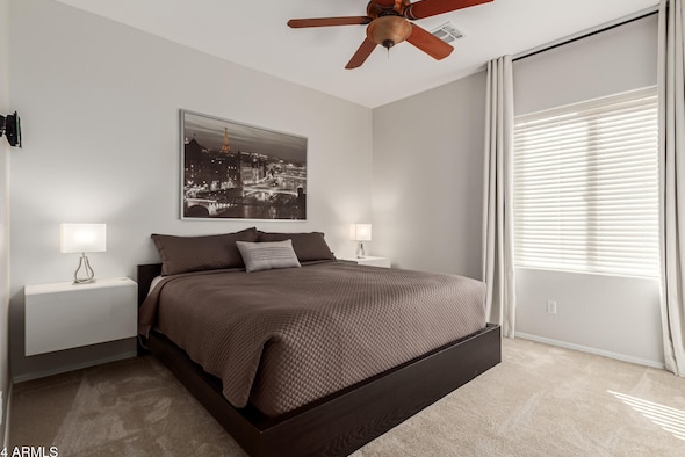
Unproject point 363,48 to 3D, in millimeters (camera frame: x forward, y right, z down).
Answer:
(2523, 156, -1303)

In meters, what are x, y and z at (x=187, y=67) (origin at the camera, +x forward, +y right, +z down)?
(3.25, -1.43, -1.48)

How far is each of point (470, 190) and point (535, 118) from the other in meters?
0.92

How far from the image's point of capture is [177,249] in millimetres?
2893

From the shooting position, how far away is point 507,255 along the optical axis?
3.37 meters

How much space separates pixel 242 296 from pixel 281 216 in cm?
205

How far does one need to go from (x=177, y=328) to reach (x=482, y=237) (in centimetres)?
290

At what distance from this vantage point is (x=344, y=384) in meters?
1.64

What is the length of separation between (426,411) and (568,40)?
3265mm

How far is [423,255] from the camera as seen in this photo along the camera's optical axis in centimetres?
431

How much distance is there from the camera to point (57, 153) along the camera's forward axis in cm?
262

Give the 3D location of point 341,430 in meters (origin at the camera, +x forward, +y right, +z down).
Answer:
(1.56, 0.00, 0.90)

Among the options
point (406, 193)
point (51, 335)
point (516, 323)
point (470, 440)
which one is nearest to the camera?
point (470, 440)

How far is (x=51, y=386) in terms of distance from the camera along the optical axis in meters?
2.36

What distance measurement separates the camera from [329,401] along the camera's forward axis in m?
1.51

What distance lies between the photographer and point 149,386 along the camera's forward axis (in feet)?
7.65

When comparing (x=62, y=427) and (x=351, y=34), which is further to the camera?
(x=351, y=34)

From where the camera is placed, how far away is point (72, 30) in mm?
2687

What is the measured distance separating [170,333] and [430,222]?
301 centimetres

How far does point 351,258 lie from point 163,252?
7.81 ft

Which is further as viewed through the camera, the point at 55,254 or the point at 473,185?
the point at 473,185

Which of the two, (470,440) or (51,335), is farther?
(51,335)

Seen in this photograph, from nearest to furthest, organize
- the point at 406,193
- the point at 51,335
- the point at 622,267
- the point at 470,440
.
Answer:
the point at 470,440 → the point at 51,335 → the point at 622,267 → the point at 406,193
